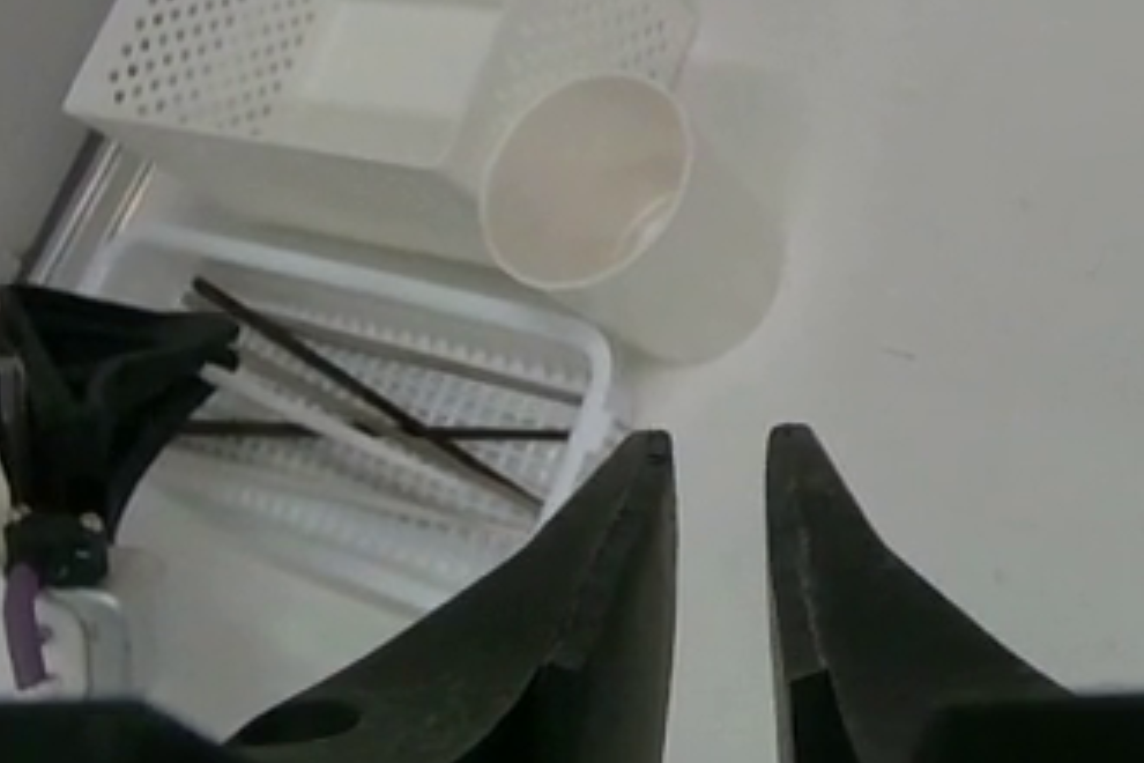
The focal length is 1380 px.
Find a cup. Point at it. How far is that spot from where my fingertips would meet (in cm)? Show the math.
Where the fingertips would meet: at (721, 458), depth ≈ 14.9 cm
Cup: at (611, 209), depth ≈ 48.5 cm
Forward = object depth - fingertip depth = 48.5 - 14.9 = 33.6 cm
Right of the fingertips ≈ -5.0 cm
Down from the fingertips ≈ -4.4 cm
Total distance = √(forward² + right² + down²) = √(33.6² + (-5.0)² + (-4.4)²) = 34.3 cm
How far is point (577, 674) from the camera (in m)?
0.082
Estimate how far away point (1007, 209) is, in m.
0.461
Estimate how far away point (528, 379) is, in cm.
50.6
